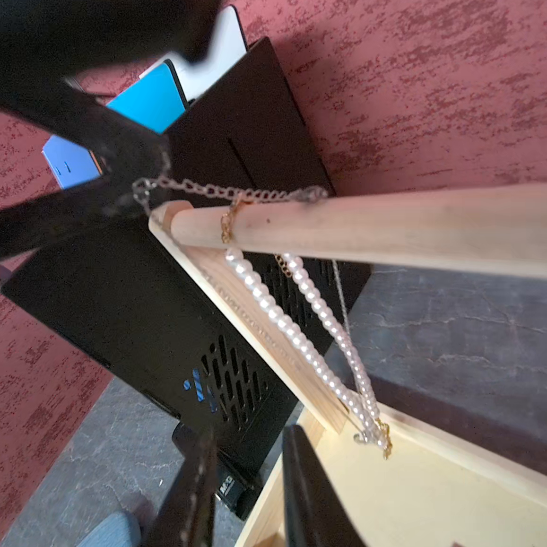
Input: In the photo, does the jewelry display stand at [447, 497] appear to the left of the hand?
Output: No.
Input: Robot, how far up or down in your own frame do you need to shift to line up with the jewelry display stand at [447, 497] in cm?
Output: Looks like 15.3cm down.
Input: How far must the end effector move forward until its tips are level with the jewelry display stand at [447, 497] in cm?
Output: About 7.2cm.
